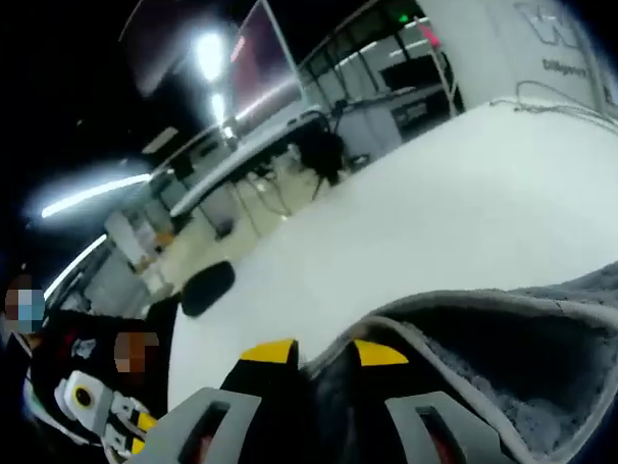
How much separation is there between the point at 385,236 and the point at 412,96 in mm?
2121

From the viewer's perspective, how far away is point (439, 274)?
132 mm

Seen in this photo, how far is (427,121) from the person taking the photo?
5.802 feet

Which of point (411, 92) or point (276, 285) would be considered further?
point (411, 92)

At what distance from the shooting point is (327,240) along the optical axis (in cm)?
24.1

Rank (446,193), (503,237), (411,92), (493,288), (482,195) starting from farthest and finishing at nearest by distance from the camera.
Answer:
(411,92) > (446,193) > (482,195) > (503,237) > (493,288)

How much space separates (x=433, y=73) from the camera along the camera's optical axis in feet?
5.412

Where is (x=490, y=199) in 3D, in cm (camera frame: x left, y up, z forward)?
(-17.5, 3.5, 15.5)

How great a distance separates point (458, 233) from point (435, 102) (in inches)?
94.63

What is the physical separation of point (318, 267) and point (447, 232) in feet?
0.411

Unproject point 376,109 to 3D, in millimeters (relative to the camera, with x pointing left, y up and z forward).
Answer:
(-584, 1093, 1630)

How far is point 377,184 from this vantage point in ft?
0.959

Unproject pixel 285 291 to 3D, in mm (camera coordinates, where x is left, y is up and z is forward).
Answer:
(24, -58, 206)

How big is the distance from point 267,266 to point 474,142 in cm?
37.6

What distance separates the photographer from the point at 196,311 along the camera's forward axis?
0.818 feet

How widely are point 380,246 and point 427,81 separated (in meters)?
2.769

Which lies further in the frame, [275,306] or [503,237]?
[275,306]

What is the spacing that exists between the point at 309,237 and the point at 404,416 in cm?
23.2

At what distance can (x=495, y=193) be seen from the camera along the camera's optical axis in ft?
0.511

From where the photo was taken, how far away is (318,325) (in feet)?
0.500

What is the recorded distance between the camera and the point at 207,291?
255 mm

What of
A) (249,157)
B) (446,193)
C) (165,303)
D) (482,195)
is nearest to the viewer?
(482,195)

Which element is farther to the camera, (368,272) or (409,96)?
(409,96)
